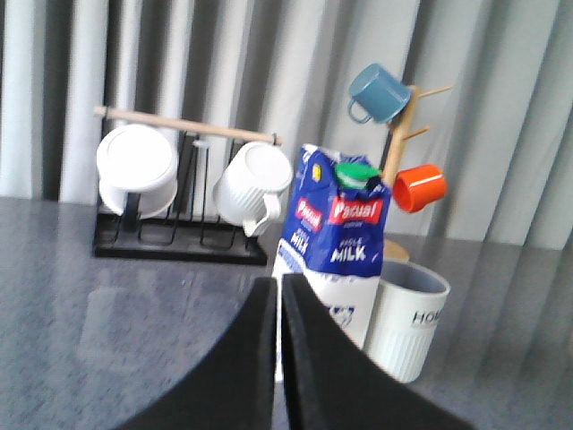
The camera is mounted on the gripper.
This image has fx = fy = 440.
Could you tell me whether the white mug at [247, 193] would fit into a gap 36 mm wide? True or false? false
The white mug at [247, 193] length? 116 mm
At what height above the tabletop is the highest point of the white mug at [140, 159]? 156 mm
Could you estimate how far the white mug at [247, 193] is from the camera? 534 mm
